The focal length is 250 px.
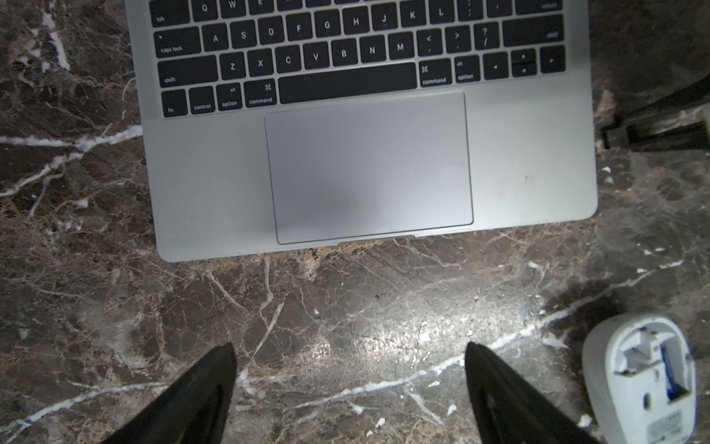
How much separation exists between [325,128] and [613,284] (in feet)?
0.76

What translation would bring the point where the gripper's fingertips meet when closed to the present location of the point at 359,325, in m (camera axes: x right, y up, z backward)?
(0.008, -0.026, -0.089)

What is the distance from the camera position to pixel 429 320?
0.18 metres

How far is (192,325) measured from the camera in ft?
0.61

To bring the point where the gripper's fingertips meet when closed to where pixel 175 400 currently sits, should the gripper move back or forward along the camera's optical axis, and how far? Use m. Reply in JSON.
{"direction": "back", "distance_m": 0.030}

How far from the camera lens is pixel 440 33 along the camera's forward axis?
0.540 ft

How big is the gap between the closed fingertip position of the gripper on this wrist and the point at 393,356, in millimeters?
106

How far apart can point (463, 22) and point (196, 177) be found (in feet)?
0.67

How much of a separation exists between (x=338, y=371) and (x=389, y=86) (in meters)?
0.20

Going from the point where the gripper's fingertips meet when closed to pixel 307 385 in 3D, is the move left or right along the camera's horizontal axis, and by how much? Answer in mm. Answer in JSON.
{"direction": "left", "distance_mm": 31}

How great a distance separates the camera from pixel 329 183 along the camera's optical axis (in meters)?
0.17

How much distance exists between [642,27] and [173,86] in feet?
1.06

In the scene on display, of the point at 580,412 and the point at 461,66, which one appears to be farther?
the point at 580,412

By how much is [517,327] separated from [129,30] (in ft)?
1.11

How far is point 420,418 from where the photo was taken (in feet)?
0.61

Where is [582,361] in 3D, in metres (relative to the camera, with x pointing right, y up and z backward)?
(0.173, -0.102, -0.184)

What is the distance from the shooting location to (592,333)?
17.1 centimetres

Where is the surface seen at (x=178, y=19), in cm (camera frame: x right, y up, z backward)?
(-11.4, 12.3, -16.7)

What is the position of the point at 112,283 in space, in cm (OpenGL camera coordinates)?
(-17.4, -4.7, -18.4)

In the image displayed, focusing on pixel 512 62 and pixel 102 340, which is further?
pixel 102 340

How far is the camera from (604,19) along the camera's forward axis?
0.17m

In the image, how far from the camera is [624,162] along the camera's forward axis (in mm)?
176

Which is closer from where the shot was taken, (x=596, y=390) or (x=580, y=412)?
(x=596, y=390)

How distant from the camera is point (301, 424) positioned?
7.41 inches

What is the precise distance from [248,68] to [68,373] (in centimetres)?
25.1
